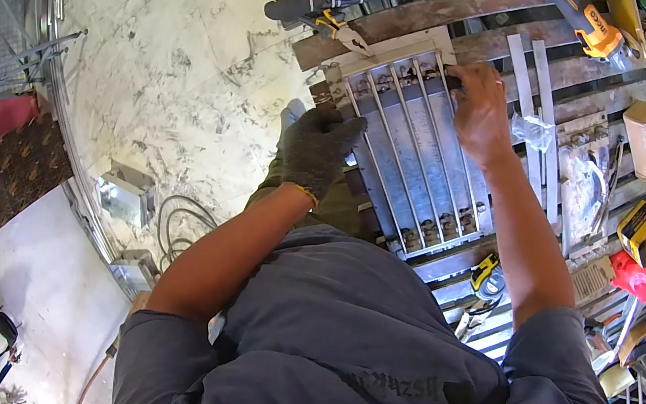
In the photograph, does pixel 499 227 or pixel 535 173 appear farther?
pixel 535 173

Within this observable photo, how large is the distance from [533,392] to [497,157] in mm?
303

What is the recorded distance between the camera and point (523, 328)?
0.314 metres

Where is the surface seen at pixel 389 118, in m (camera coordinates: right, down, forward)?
(0.102, -0.131, 0.458)

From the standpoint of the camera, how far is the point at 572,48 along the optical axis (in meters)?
0.341

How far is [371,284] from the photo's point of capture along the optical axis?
1.135ft

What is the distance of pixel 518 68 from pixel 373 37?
243 millimetres

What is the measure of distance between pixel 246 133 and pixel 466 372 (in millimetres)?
1379

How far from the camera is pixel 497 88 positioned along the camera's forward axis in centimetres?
35.4

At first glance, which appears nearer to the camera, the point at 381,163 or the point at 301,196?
the point at 301,196

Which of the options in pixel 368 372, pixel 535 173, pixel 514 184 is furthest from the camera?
pixel 535 173

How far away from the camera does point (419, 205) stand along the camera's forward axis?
513 mm

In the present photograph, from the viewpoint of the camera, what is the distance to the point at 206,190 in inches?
62.61

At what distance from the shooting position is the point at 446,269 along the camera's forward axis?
57.0 cm

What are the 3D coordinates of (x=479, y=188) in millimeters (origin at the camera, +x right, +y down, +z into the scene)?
(272, -22, 483)

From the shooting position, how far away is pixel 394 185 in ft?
1.659

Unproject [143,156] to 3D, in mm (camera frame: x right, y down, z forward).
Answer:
(-1084, -256, 1569)

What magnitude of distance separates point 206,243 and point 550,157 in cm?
58.0

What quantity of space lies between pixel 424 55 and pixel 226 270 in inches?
16.02

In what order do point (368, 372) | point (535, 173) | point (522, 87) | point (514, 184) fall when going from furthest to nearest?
point (535, 173), point (522, 87), point (514, 184), point (368, 372)

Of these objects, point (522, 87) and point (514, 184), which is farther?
point (522, 87)

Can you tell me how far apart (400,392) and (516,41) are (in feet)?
1.675

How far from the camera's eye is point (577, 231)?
1.595 ft
